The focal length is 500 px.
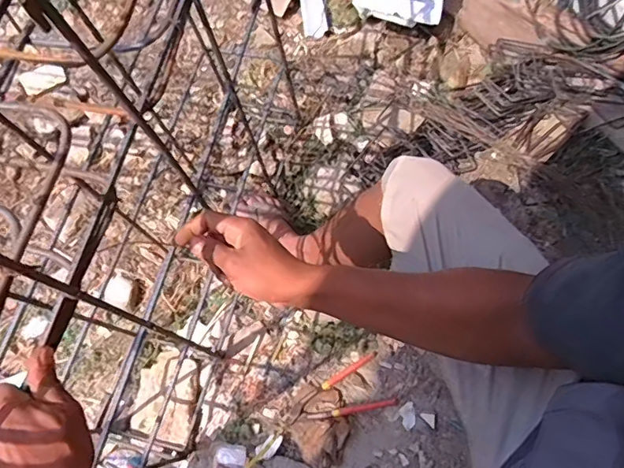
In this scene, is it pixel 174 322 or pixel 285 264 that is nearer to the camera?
pixel 285 264

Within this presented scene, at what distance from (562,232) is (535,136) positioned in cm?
24.5

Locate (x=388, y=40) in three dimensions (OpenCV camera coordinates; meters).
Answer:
(0.193, -0.487, 1.247)

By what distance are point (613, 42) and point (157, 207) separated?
45.24 inches

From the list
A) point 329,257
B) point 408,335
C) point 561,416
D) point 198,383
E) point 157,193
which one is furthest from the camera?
point 157,193

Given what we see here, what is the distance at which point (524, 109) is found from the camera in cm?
115.7

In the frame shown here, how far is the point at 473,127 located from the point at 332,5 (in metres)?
0.489

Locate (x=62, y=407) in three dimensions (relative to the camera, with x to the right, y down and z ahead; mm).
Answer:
(-207, 144, 412)

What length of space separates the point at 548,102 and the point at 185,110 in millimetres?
863

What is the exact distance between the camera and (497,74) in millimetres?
1181

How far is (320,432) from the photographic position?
92.7cm

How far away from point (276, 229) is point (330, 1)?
2.172 ft

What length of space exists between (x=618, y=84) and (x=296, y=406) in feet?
3.445

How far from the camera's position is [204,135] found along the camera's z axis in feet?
3.858

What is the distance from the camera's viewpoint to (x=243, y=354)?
1.006m

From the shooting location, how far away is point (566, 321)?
0.400 metres

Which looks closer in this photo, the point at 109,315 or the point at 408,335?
the point at 408,335

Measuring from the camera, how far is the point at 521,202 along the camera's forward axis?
1.104 meters

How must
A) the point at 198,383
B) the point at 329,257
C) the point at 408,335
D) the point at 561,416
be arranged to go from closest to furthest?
the point at 561,416 → the point at 408,335 → the point at 329,257 → the point at 198,383

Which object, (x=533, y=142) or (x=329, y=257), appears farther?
(x=533, y=142)

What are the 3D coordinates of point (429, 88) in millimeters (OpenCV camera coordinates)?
(284, -351, 1196)

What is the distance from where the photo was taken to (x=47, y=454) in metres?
0.382

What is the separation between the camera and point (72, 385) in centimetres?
98.8
